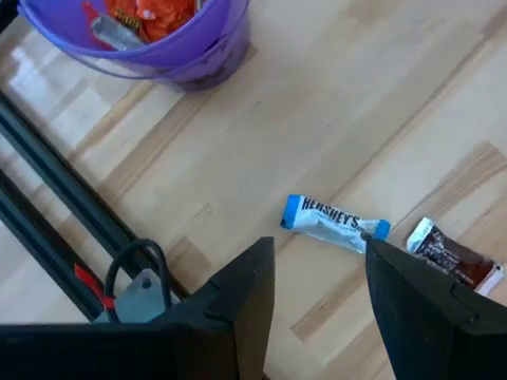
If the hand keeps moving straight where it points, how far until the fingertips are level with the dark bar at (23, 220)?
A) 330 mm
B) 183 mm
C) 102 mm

B

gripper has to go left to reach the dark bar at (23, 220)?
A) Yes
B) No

A

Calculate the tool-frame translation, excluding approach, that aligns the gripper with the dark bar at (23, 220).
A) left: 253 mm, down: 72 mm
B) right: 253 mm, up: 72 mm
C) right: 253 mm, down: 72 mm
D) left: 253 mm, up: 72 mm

A

